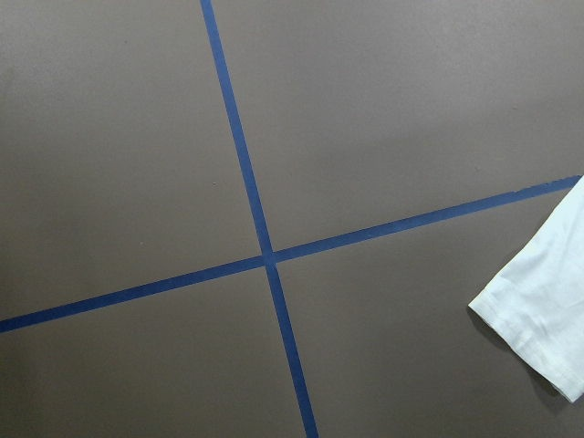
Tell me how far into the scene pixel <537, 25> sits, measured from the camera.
Approx. 41.0 centimetres.
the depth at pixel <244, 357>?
Approx. 36.4 centimetres.
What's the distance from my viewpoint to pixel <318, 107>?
Approx. 39.4 centimetres.
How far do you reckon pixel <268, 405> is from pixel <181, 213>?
Approx. 18.3 centimetres.
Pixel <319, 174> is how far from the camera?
Approx. 38.6 centimetres.
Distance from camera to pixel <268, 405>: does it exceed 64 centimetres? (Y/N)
N.
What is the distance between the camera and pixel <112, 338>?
Approx. 36.3 centimetres.
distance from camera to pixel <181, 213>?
Approx. 37.8 centimetres.
